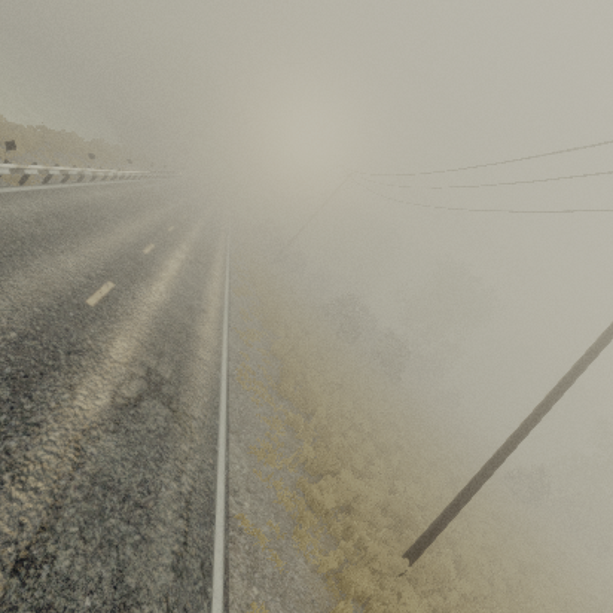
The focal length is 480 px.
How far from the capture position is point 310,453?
11939 millimetres

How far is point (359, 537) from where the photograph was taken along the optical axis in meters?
10.5

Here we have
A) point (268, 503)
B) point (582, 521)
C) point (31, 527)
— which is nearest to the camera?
point (31, 527)

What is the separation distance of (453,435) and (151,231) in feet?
78.8

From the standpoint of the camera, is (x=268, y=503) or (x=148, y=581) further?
(x=268, y=503)

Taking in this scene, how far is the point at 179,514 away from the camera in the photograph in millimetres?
7205

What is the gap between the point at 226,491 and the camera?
8.68 metres

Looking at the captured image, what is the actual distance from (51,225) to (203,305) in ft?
17.4

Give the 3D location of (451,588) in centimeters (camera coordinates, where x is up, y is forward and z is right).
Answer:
(-712, 1134, 367)

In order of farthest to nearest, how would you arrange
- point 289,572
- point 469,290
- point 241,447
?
1. point 469,290
2. point 241,447
3. point 289,572

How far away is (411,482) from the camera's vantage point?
670 inches

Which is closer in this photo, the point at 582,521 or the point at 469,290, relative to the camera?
the point at 582,521

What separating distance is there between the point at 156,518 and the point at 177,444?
205cm

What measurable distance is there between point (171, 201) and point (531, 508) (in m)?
33.1

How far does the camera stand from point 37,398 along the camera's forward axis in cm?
738

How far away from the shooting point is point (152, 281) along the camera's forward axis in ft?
52.5

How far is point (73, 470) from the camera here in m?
6.56

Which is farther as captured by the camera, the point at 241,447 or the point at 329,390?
the point at 329,390
